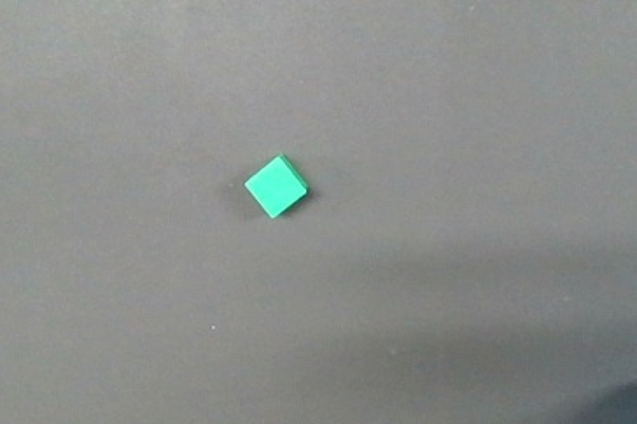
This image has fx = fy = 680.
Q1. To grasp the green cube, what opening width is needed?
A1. 0.039 m

